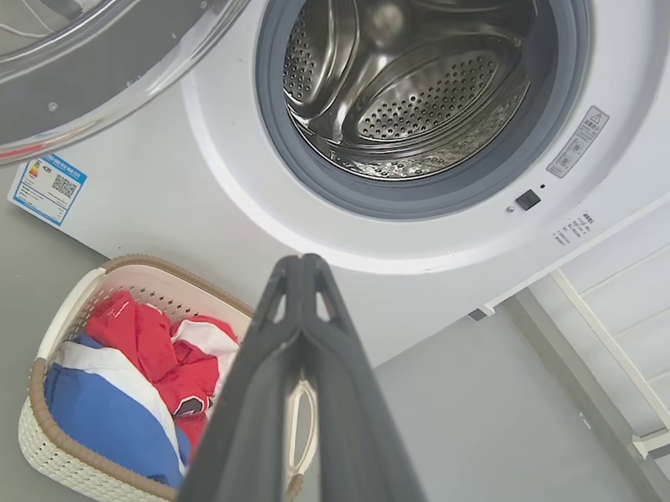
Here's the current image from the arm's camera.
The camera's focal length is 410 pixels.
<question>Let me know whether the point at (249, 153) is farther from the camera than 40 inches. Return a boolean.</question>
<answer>False</answer>
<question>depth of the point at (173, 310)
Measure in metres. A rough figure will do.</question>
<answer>Approximately 0.55 metres</answer>
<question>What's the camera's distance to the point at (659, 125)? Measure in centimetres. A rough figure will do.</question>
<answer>Approximately 43 centimetres</answer>
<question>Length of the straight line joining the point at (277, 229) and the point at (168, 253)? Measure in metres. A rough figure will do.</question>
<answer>Approximately 0.17 metres</answer>
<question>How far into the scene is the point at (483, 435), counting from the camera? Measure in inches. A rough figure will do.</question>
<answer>Approximately 42 inches</answer>
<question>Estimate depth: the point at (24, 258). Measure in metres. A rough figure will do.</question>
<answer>Approximately 0.54 metres</answer>
